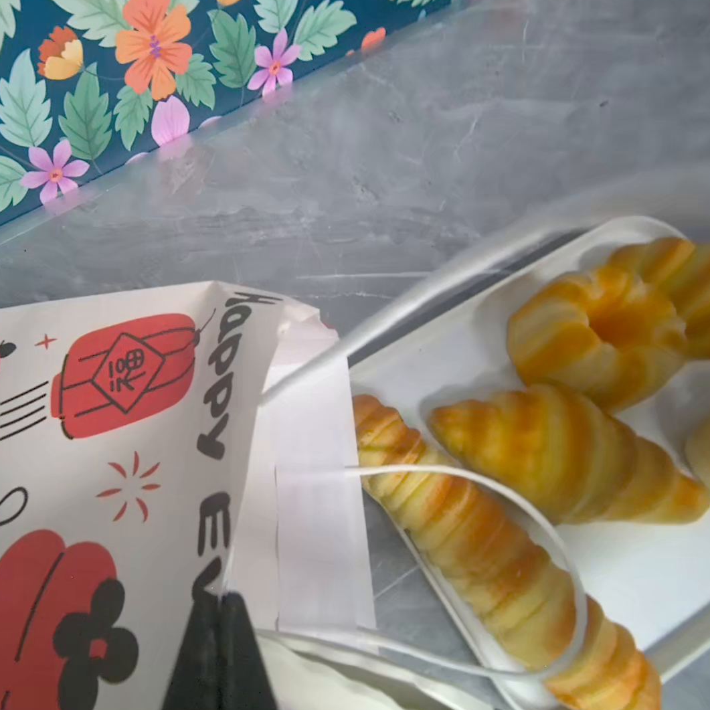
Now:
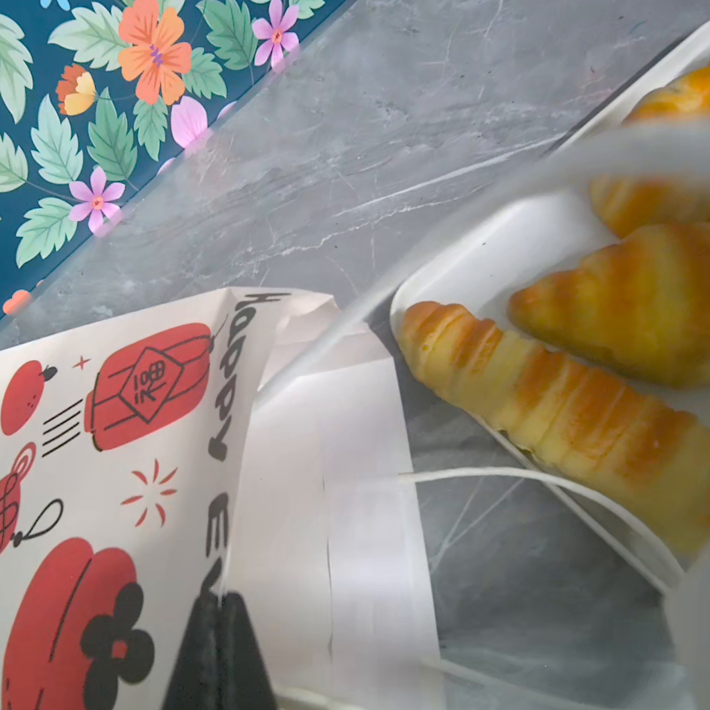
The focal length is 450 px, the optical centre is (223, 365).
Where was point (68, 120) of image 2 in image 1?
[45, 82]
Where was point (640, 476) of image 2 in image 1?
[503, 597]
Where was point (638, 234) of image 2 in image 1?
[538, 390]
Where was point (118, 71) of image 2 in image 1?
[112, 50]
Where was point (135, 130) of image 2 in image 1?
[114, 114]
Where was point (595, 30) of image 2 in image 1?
[538, 186]
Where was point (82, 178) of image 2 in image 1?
[45, 146]
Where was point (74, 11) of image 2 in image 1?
out of view
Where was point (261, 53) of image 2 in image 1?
[256, 79]
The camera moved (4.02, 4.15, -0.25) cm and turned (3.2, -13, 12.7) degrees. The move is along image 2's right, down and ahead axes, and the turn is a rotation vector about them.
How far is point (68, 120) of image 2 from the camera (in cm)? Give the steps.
Match in image 1: (45, 82)
Lens distortion: small, but non-square pixels can throw off triangulation
Depth by eye ≈ 40.5 cm
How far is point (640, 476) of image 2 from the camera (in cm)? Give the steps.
Match in image 1: (503, 597)
Lens distortion: small, but non-square pixels can throw off triangulation
Depth by eye ≈ 19.1 cm
